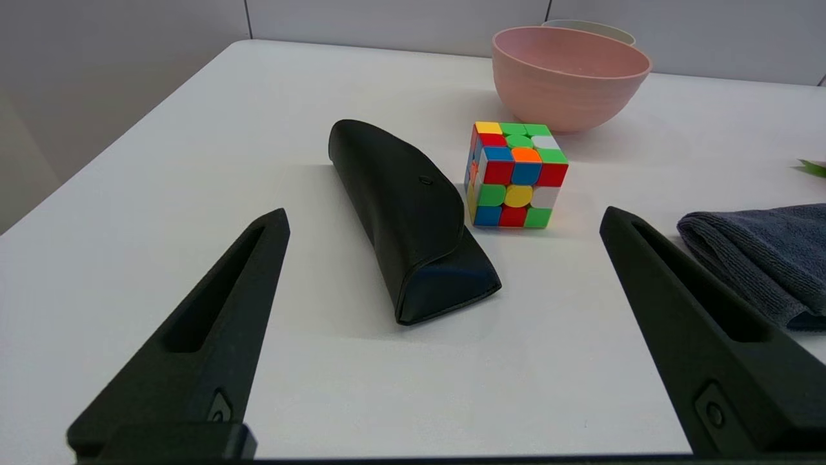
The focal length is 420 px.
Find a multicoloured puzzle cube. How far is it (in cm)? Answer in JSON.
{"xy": [517, 162], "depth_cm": 26.3}
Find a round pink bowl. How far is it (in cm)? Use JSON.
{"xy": [560, 78], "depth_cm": 34.2}
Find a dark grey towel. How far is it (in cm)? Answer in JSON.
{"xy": [758, 246], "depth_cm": 25.0}
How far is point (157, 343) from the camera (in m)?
0.074
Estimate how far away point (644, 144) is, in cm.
41.3
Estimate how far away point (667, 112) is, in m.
0.480
